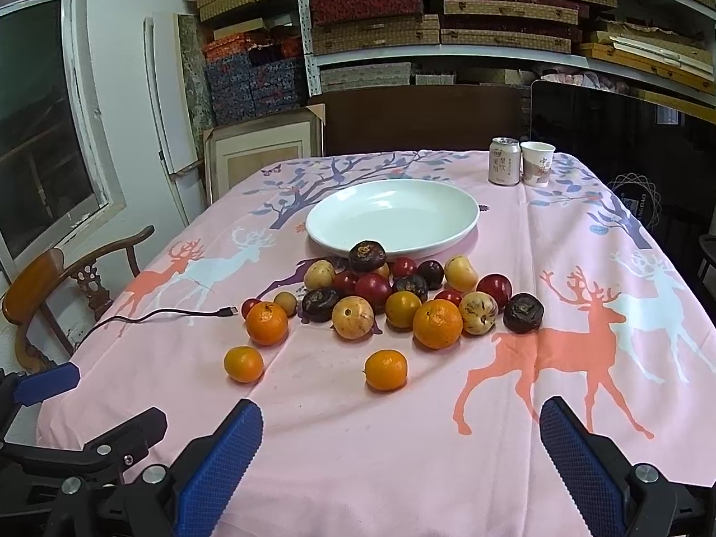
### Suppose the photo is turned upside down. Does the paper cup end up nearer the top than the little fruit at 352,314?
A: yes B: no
B

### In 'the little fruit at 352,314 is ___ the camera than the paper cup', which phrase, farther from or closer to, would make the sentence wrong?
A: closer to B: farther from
B

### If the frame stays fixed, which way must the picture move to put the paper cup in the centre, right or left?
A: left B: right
A

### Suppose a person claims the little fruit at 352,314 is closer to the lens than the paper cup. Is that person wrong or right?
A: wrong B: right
B

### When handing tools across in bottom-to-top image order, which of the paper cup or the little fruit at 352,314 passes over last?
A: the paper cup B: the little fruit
A

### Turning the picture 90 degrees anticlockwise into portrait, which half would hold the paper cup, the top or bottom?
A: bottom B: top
B

